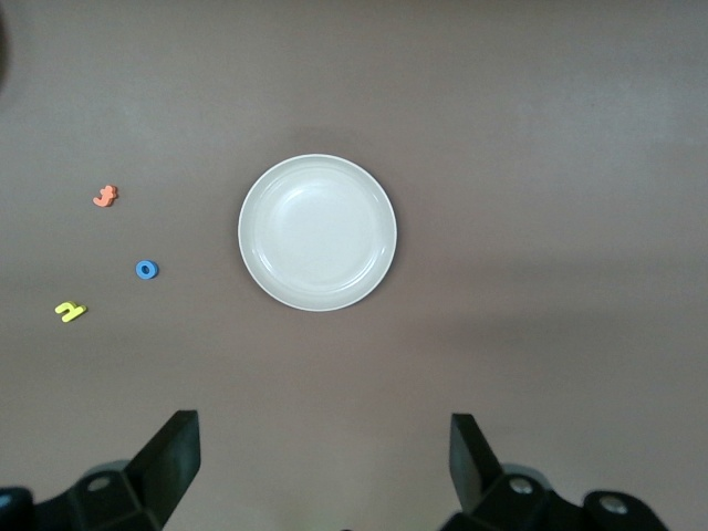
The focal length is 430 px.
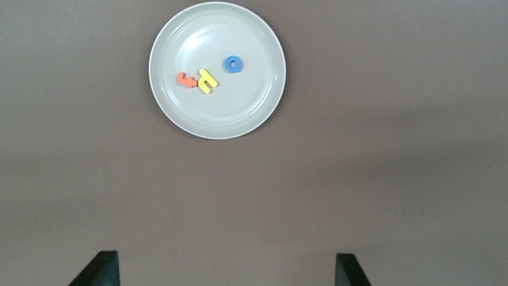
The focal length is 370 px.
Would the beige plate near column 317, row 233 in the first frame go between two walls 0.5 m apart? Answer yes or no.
Yes.

